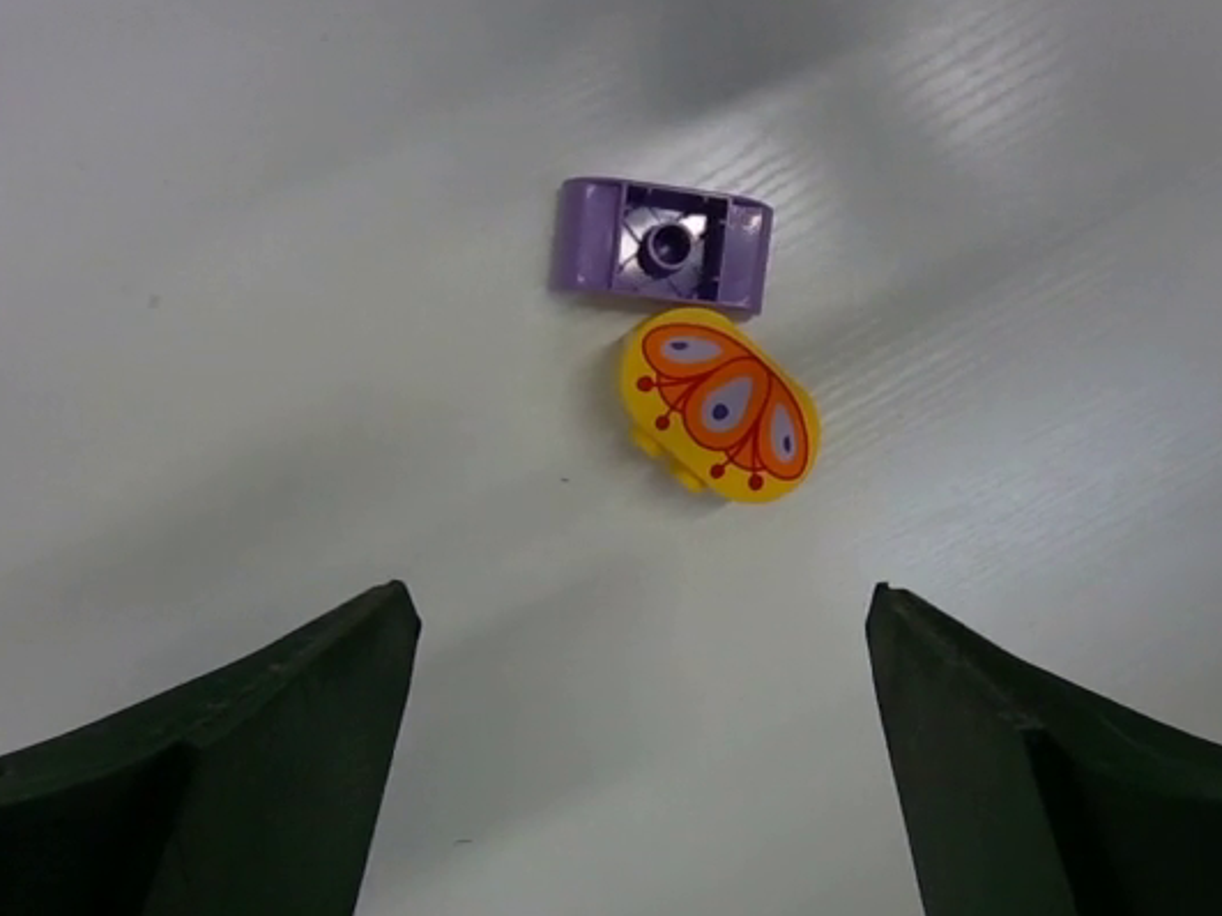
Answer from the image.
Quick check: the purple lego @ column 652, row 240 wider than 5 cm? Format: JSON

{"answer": false}

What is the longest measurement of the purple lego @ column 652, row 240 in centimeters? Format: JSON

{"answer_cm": 6.1}

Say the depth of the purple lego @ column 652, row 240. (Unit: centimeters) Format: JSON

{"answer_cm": 25.3}

